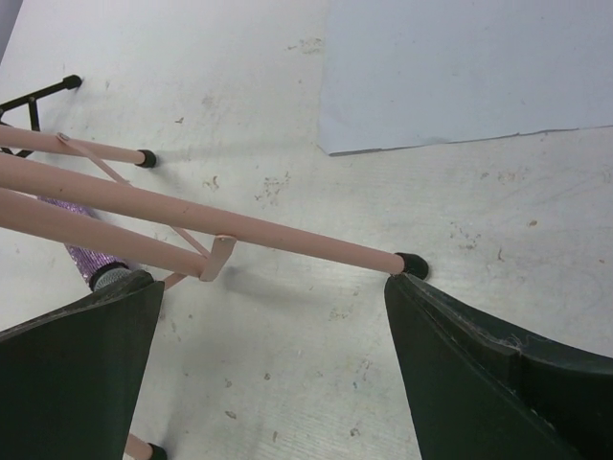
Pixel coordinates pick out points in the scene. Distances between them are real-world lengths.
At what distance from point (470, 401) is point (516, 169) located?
0.796 feet

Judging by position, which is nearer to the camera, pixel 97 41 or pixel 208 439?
pixel 208 439

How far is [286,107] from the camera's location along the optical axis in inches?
15.28

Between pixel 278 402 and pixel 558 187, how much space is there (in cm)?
24.8

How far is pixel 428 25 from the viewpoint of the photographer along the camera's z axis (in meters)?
0.35

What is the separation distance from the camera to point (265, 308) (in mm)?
343

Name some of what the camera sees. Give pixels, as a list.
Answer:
- purple glitter microphone [82, 257]

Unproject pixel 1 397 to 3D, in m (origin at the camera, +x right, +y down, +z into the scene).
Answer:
(-0.048, 0.026, 0.062)

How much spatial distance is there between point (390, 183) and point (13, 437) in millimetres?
294

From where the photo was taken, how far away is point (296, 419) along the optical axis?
12.17 inches

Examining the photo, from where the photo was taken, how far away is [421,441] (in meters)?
0.12

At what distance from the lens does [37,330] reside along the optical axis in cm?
8.2

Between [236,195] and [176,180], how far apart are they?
80 mm

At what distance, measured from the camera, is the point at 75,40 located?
581 mm

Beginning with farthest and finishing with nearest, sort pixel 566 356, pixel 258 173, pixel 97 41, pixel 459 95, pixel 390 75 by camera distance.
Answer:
pixel 97 41
pixel 258 173
pixel 390 75
pixel 459 95
pixel 566 356

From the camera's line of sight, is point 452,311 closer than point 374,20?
Yes

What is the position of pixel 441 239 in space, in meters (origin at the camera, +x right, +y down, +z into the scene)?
(0.095, 0.006, 0.300)

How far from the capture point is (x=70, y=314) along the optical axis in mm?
92
